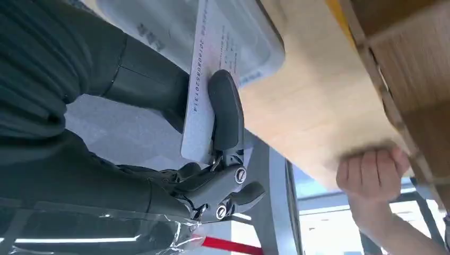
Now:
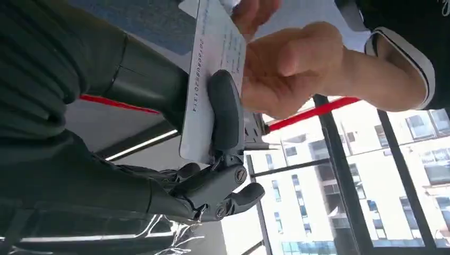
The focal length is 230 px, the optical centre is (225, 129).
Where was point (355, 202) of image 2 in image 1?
out of view
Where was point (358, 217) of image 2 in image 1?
out of view
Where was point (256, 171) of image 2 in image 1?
out of view
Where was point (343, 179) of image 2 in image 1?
out of view
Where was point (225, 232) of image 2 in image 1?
out of view
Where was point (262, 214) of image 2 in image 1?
out of view
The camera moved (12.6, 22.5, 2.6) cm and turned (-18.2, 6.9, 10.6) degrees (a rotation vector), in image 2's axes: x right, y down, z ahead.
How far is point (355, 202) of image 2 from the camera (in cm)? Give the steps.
In image 1: out of view, so can't triangulate
Estimated depth ≈ 276.4 cm
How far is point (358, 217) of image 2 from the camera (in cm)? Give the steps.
In image 1: out of view, so can't triangulate
Estimated depth ≈ 272.1 cm
